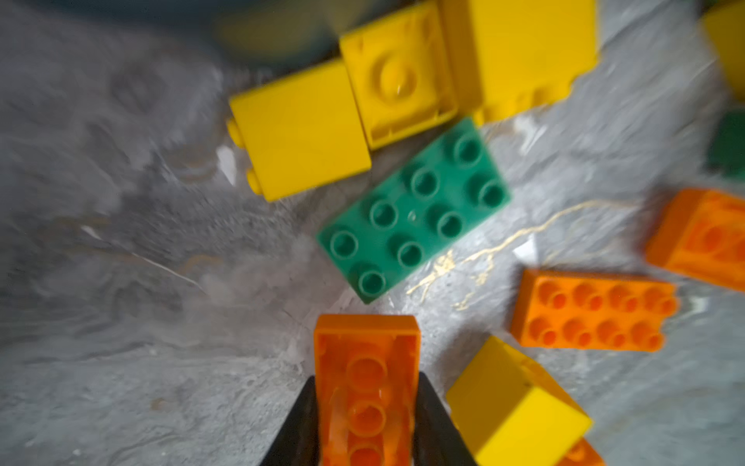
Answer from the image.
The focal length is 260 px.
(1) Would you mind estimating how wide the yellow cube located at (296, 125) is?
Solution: 0.038 m
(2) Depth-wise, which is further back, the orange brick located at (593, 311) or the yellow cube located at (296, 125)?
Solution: the orange brick
